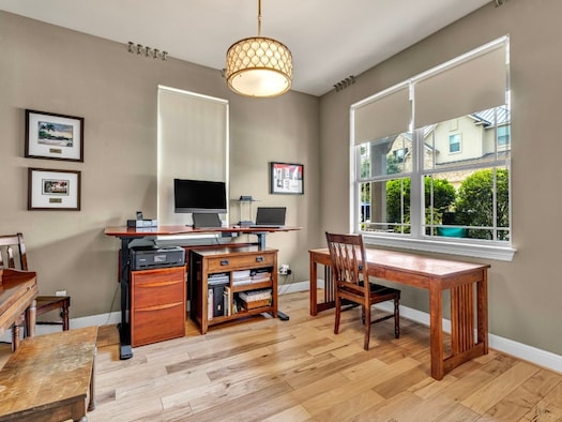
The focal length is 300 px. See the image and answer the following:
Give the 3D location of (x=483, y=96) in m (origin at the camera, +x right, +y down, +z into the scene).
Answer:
(1.66, -0.94, 2.49)

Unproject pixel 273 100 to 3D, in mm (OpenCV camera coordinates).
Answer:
(-102, -1443, 3884)

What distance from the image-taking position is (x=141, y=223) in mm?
2466

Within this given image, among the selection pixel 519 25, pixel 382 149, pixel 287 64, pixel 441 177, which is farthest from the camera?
pixel 382 149

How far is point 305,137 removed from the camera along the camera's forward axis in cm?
420

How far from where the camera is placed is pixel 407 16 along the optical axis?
2.59 metres

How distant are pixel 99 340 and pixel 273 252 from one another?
1.73 metres

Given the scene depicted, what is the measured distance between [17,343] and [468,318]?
3.26 m

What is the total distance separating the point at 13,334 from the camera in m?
2.02

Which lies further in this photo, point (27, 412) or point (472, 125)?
point (472, 125)

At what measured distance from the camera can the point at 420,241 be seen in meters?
2.96

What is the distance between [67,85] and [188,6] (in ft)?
4.38

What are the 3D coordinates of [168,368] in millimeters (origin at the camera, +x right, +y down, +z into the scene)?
(-800, 1122, 2088)

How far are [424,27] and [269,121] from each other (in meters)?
1.90

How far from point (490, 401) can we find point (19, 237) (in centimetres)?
357

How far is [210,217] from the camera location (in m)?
3.04

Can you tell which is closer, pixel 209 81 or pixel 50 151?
pixel 50 151

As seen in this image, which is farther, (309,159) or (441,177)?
(309,159)

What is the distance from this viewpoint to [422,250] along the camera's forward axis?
9.68ft

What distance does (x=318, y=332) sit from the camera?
107 inches

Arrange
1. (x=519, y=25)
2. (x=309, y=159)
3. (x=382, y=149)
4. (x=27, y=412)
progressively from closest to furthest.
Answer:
1. (x=27, y=412)
2. (x=519, y=25)
3. (x=382, y=149)
4. (x=309, y=159)

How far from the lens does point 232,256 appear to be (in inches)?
112

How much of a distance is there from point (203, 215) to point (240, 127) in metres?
1.25
